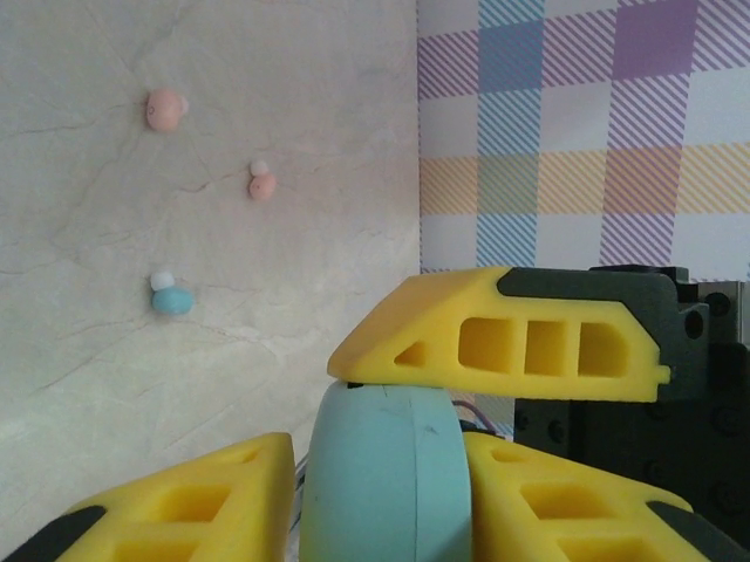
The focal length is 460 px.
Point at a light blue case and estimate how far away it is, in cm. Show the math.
Position in the image: (387, 498)
Edge pixels: (307, 471), (468, 471)
Span in pixels = 468 - 307 = 161 px
True span ≈ 2.5 cm
Distance from the camera = focal length × true span / span in pixels = 460 × 2.5 / 161 = 7.1 cm
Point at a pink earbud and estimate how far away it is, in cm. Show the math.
Position in the image: (168, 105)
Edge pixels: (152, 128), (175, 92)
Span in pixels = √((175 - 152)² + (128 - 92)²) = 43 px
True span ≈ 2.1 cm
Distance from the camera = focal length × true span / span in pixels = 460 × 2.1 / 43 = 22.5 cm
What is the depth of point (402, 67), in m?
0.581
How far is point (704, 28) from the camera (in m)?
0.559
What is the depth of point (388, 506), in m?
0.067
